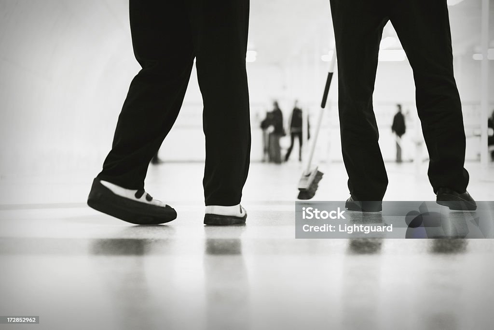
**What is the Euclidean distance between the black shoe at (128, 207) and the spot at pixel (136, 180), in metres?**
approximately 0.10 m

**Distance between the curling broom at (314, 171) and the spot at pixel (432, 134) please
Report lengths in metres.**
approximately 1.16 m

**what's the real distance the spot at pixel (450, 89) to the broom handle at (321, 111)
Report lengths in metres.**
approximately 0.88 m

**At what distance from the camera does the broom handle appear, in metres?**
approximately 3.41 m

**Hey, which is nearer the camera, the black shoe at (128, 207) or the curling broom?**
the black shoe

**What's the z-distance of the spot at pixel (136, 180) from the camera, in metres?**
approximately 2.50 m

**Report the depth value at the spot at pixel (450, 89). Report lengths in metres.**
approximately 2.61 m

**Work out how far the spot at pixel (432, 134) is from the camera's viewpoint. Report lengths in metres.**
approximately 2.64 m

